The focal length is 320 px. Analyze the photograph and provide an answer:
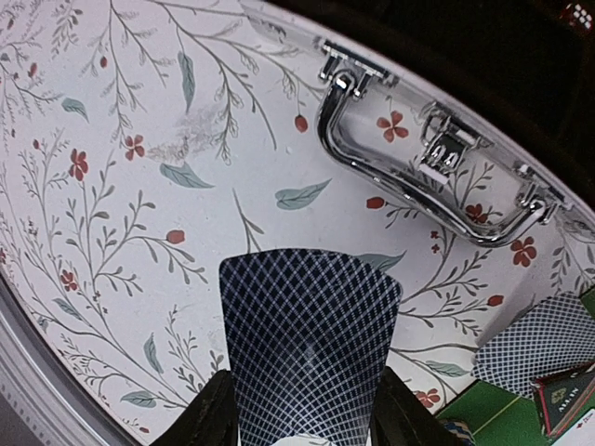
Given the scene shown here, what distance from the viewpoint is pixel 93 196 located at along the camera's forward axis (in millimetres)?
160

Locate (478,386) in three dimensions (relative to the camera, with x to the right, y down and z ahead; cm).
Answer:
(10.1, 9.3, 14.3)

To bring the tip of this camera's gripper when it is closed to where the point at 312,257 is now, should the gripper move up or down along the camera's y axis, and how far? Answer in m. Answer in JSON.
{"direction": "up", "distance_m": 0.043}

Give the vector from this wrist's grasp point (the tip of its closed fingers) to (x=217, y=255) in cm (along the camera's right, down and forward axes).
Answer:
(-4.2, -3.5, 6.0)

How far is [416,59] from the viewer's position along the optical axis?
9.8 centimetres

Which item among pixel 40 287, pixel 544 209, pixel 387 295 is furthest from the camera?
pixel 40 287

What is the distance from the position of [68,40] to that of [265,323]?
8.72 inches

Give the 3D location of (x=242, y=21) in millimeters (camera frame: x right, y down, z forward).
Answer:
(-29, -101, 138)

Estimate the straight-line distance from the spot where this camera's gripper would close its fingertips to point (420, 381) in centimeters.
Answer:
9.2

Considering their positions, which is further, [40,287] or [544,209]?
[40,287]

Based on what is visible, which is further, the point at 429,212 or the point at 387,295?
the point at 429,212

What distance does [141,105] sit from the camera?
0.490 ft

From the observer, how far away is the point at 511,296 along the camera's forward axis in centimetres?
13.8

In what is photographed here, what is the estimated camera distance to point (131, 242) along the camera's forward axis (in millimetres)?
159

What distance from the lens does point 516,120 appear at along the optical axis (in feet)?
0.307

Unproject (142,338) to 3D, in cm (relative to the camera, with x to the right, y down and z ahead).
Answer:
(-9.4, 7.1, 16.7)

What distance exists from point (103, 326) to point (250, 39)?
0.625ft

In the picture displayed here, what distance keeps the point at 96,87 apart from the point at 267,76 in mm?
108

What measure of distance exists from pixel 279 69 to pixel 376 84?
0.152 ft

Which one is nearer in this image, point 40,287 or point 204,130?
point 204,130

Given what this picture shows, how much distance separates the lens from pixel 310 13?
0.101m

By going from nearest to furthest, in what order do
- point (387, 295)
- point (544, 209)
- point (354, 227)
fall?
point (387, 295) → point (544, 209) → point (354, 227)

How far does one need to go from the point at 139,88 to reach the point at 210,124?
5.1cm

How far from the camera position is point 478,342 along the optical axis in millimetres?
143

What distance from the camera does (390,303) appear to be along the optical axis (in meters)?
0.084

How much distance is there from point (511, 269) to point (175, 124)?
0.614ft

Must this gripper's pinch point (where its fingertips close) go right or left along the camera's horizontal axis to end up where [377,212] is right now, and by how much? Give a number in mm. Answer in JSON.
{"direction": "right", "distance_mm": 34}
